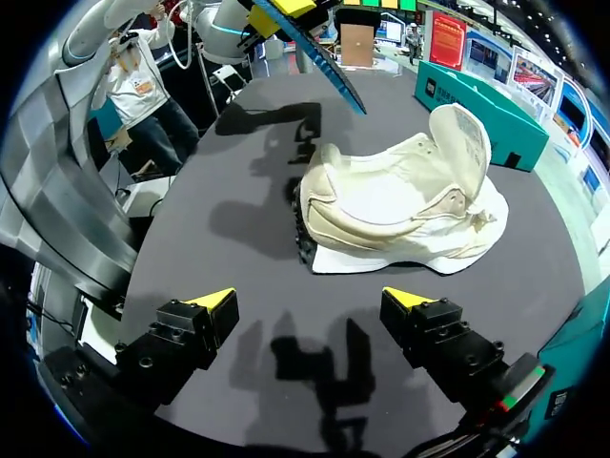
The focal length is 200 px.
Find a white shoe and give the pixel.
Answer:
(400, 205)

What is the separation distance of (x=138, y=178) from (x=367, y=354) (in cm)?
186.5

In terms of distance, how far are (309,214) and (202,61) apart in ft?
6.16

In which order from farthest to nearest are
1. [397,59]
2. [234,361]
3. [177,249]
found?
[397,59]
[177,249]
[234,361]

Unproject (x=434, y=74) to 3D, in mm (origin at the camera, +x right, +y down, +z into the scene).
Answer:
(345, -399, 371)

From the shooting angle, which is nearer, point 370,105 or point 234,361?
point 234,361

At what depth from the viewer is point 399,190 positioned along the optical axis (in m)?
0.20

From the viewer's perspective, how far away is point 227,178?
0.32 m

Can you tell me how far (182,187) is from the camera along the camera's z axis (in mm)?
318

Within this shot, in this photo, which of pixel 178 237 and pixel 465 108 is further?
pixel 465 108

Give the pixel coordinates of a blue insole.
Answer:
(327, 54)

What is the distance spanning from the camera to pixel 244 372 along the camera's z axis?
151 millimetres

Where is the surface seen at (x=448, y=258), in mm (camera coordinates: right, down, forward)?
(155, 43, 184)

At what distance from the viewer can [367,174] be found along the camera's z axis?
7.48 inches

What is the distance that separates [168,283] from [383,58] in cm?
662.4

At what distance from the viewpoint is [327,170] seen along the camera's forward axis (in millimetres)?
141

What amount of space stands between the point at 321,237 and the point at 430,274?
140mm

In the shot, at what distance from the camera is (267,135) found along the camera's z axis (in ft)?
1.27

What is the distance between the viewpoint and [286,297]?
20.0 cm
